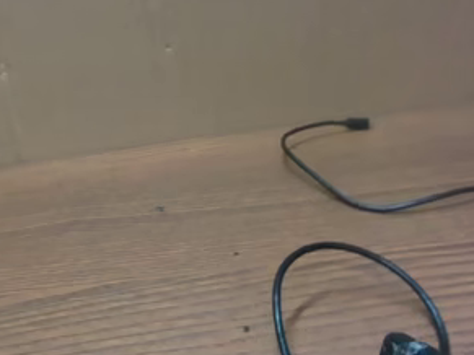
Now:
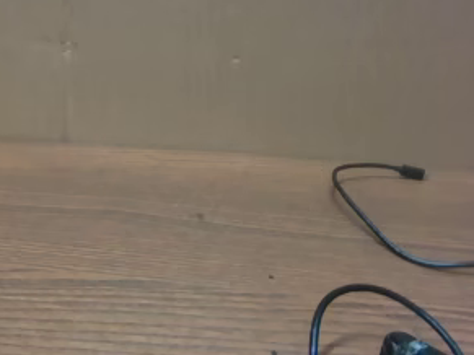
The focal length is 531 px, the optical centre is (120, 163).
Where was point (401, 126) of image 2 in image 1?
[339, 81]
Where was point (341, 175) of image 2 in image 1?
[290, 140]
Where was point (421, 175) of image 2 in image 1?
[366, 124]
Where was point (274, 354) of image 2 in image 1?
[246, 329]
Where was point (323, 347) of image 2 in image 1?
[292, 312]
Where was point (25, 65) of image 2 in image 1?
out of view
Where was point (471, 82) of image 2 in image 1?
[395, 26]
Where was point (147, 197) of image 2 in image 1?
[107, 201]
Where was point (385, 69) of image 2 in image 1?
[311, 29]
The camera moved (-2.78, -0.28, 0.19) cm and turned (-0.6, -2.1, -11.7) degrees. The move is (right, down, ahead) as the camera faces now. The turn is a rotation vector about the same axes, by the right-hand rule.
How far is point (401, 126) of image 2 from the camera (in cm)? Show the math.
Match in image 1: (339, 81)
Lens distortion: small
With the camera's turn undone = (339, 81) rotated by (0.6, 2.1, 11.7) degrees = (375, 123)
Parallax in x = 375 - 401 = -26 px
Pixels from centre = 375 - 120 = 255 px
Depth = (focal length × move right - pixels from centre × move ahead) / parallax = (531 × (-2.78) - 255 × 0.19) / (-26) = (-1476.18 - 48.45) / (-26) = -1524.63 / (-26) = 58.6 cm
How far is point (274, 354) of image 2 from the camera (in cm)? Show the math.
Match in image 1: (246, 329)
Lens distortion: small
With the camera's turn undone = (246, 329) rotated by (0.6, 2.1, 11.7) degrees = (230, 348)
Parallax in x = 230 - 274 = -44 px
Pixels from centre = 230 - 120 = 110 px
Depth = (focal length × move right - pixels from centre × move ahead) / parallax = (531 × (-2.78) - 110 × 0.19) / (-44) = (-1476.18 - 20.9) / (-44) = -1497.08 / (-44) = 34.0 cm
